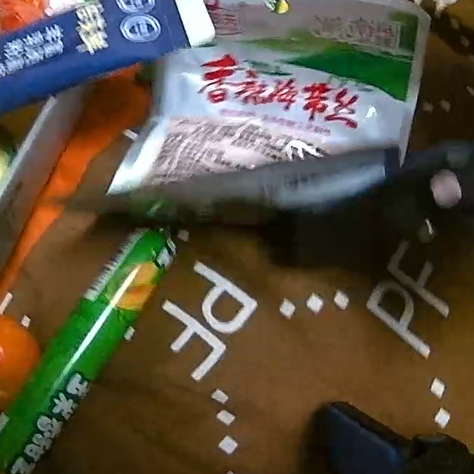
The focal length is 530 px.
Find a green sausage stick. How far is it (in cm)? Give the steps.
Pixel: (85, 343)
Endpoints: (42, 355), (89, 387)
Apparent size = √((89 − 42)² + (387 − 355)²) = 57 px
Physical size ≈ 1.7 cm
Depth = focal length × physical size ÷ apparent size = 530 × 1.7 ÷ 57 = 15.8 cm
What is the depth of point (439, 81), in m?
0.183
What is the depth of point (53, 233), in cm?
18.3
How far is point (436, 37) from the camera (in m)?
0.190
